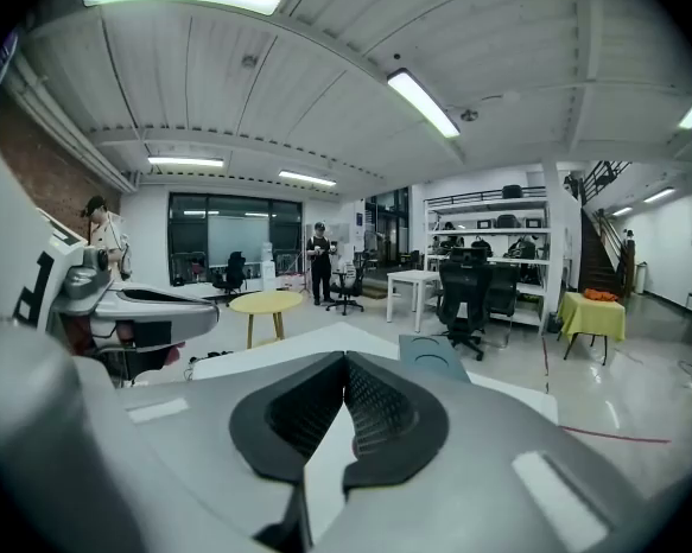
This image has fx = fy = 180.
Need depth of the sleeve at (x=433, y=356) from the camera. Approximately 41 centimeters.
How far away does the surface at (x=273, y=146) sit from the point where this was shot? I'd estimate 239 centimeters.
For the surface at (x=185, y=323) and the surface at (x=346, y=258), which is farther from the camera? The surface at (x=346, y=258) is further.
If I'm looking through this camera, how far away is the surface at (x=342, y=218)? Maybe 561 centimeters.
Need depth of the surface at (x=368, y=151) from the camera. I'd estimate 277 centimeters.
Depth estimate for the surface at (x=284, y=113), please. The camera is 171 centimeters from the surface at (x=284, y=113).
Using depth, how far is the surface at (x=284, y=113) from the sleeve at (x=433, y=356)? It's about 282 centimeters.
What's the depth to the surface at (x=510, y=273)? The depth is 162 centimeters.
